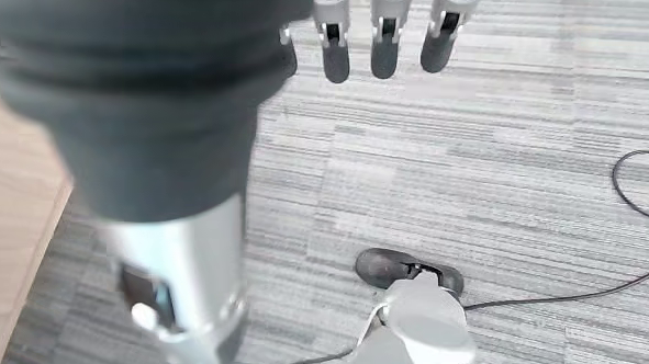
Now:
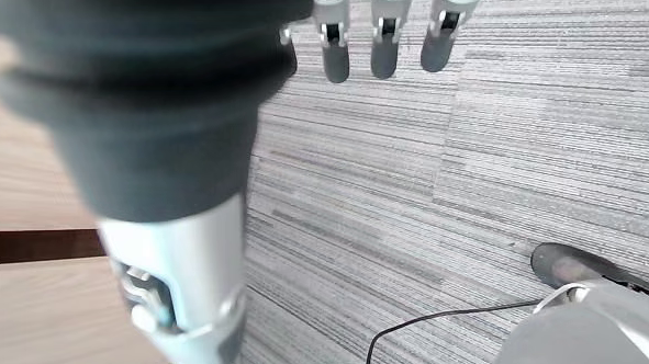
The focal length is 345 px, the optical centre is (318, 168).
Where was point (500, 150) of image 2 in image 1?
[363, 210]
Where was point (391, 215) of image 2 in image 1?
[264, 278]
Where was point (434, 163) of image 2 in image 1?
[307, 223]
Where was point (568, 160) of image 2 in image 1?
[413, 218]
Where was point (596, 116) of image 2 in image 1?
[429, 183]
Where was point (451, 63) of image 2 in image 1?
[322, 133]
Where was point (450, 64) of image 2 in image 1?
[321, 134]
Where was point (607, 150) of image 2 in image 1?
[438, 210]
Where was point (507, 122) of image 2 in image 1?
[368, 185]
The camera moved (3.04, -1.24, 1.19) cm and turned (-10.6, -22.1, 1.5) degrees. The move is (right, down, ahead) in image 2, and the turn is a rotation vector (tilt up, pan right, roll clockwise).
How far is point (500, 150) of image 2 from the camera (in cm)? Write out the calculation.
In image 1: (363, 210)
Lens distortion: small
Corrected for the turn = (363, 210) rotated by (10.6, 22.1, -1.5) degrees = (514, 143)
Disparity in x = 514 - 500 = 14 px
Pixels from centre = 514 - 318 = 196 px
Depth = (focal length * move right - pixels from centre * move ahead) / disparity = (345 * 3.04 - 196 * 1.19) / 14 = (1048.8 - 233.24) / 14 = 815.56 / 14 = 58.3 cm
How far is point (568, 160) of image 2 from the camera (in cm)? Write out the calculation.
In image 1: (413, 218)
Lens distortion: small
Corrected for the turn = (413, 218) rotated by (10.6, 22.1, -1.5) degrees = (582, 152)
Disparity in x = 582 - 568 = 14 px
Pixels from centre = 582 - 318 = 264 px
Depth = (focal length * move right - pixels from centre * move ahead) / disparity = (345 * 3.04 - 264 * 1.19) / 14 = (1048.8 - 314.16) / 14 = 734.64 / 14 = 52.5 cm
